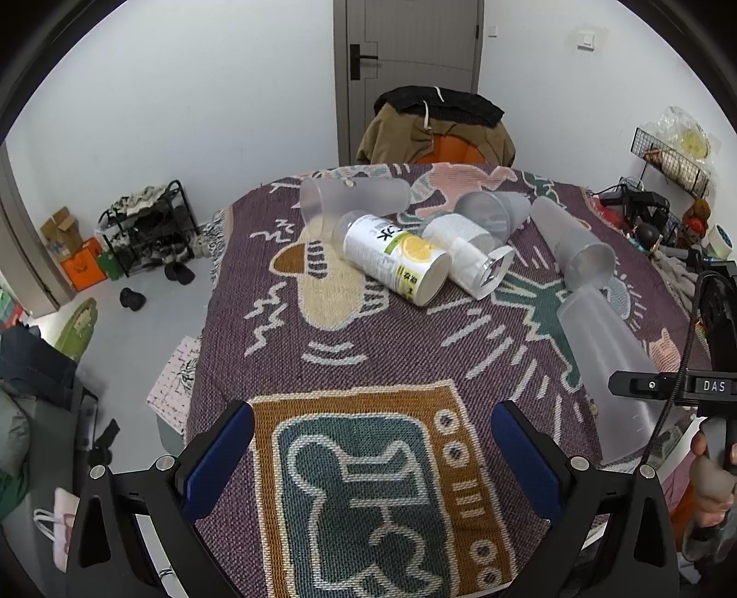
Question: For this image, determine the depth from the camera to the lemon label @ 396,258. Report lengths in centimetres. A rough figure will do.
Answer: 27 cm

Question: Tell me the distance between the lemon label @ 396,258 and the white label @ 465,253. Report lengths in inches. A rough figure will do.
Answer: 3 in

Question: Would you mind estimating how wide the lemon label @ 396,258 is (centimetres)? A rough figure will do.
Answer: 6 cm

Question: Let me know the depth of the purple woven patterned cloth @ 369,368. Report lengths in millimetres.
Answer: 253 mm

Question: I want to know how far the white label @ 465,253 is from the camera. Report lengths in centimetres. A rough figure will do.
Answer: 28 cm

